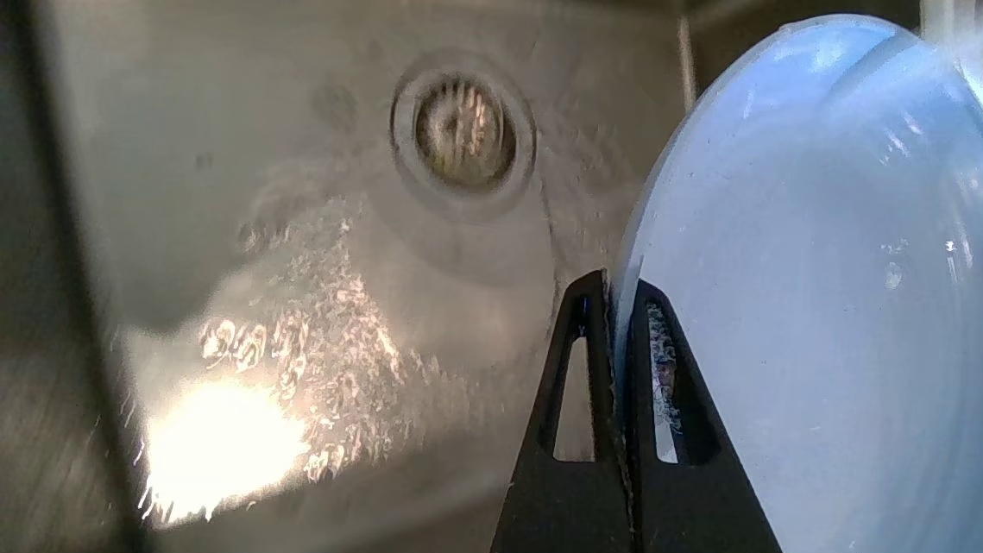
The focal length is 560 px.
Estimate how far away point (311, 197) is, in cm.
34.4
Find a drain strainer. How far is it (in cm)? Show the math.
Pixel: (462, 122)
Edge pixels: (462, 53), (462, 221)
Apparent size = 221 - 53 = 168 px
Actual size ~ 11.7 cm
Distance = focal length * actual size / apparent size = 560 * 11.7 / 168 = 39.0 cm
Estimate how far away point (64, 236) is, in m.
0.276
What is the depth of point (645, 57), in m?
0.487
